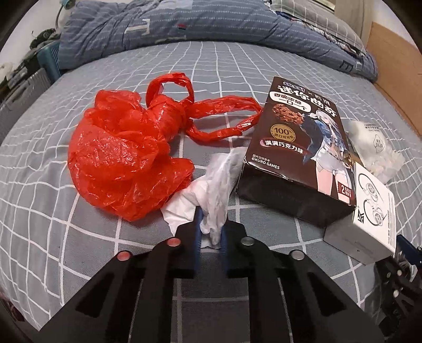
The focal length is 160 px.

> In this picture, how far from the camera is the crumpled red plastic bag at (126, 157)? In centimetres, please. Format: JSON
{"estimate_cm": 8.3}
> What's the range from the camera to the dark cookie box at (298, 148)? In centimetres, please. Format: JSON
{"estimate_cm": 10.0}
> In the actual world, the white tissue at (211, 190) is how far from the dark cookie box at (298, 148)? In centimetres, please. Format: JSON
{"estimate_cm": 6.7}
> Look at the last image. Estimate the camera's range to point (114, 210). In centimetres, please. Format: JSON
{"estimate_cm": 9.2}
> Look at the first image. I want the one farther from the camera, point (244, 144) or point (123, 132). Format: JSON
{"estimate": "point (244, 144)"}
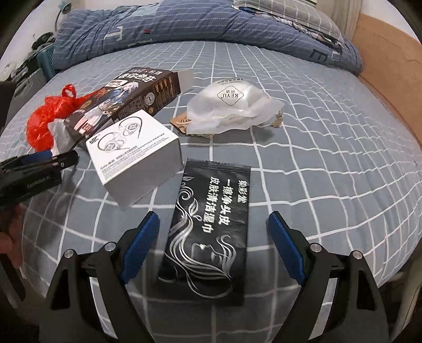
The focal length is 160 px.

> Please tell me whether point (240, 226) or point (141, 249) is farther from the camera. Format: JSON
{"estimate": "point (240, 226)"}
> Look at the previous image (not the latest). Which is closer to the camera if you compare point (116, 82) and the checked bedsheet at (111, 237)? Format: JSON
{"estimate": "checked bedsheet at (111, 237)"}
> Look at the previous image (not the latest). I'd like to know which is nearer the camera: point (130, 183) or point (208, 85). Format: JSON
{"estimate": "point (130, 183)"}
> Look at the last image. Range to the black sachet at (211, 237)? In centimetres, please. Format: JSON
{"estimate_cm": 11.0}
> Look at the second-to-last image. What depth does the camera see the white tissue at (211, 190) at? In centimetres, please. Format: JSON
{"estimate_cm": 10.8}
